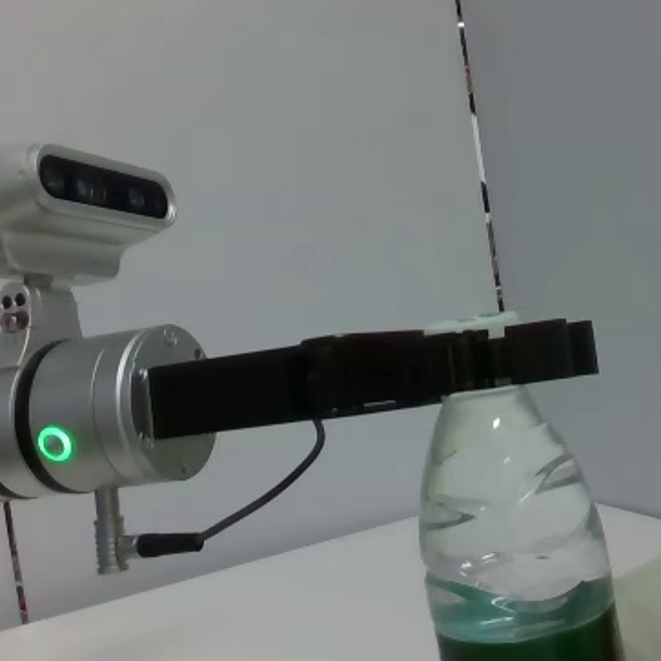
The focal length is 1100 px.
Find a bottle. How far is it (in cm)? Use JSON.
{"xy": [512, 534], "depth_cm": 34.8}
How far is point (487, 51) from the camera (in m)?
0.898
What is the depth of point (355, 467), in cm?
88.0
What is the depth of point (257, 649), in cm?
63.6
